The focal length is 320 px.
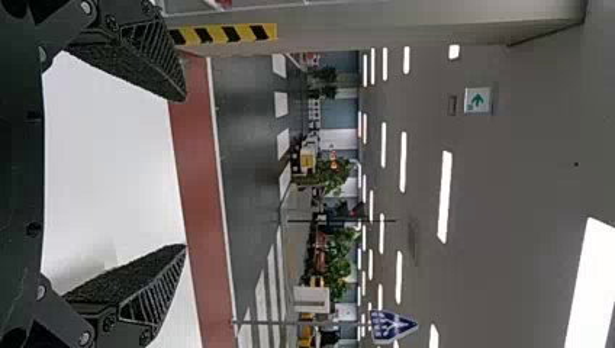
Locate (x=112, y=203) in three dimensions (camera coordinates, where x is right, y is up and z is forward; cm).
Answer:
(-30.1, -4.8, 48.1)

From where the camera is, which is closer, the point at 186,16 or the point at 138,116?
the point at 138,116

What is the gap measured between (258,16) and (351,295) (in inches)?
399.39

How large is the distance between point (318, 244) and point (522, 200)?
27.331 ft

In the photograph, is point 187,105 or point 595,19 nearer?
point 595,19

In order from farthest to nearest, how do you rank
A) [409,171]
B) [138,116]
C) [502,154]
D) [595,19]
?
[409,171]
[502,154]
[595,19]
[138,116]

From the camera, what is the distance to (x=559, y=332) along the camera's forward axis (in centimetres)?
224.8

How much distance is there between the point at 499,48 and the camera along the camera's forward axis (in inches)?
111.72

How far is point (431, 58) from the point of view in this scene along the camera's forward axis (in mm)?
4697

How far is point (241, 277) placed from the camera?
12.971 feet

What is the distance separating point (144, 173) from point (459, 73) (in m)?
4.01

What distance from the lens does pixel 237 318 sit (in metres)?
3.68

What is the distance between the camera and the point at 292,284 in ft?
26.32

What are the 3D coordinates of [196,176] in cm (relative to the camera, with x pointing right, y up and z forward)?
(-97.1, -3.0, 274.4)

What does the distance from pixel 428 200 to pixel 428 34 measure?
11.071 ft

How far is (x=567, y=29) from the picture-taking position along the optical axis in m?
2.04

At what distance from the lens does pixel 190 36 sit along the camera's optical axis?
2121 millimetres

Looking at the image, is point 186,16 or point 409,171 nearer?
point 186,16

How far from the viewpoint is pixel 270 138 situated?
5999 millimetres

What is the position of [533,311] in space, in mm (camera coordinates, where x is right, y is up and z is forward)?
(1843, -1133, 2542)

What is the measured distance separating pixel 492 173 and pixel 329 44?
202.5 centimetres

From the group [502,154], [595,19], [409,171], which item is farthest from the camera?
[409,171]

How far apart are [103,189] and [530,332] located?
129.64 inches
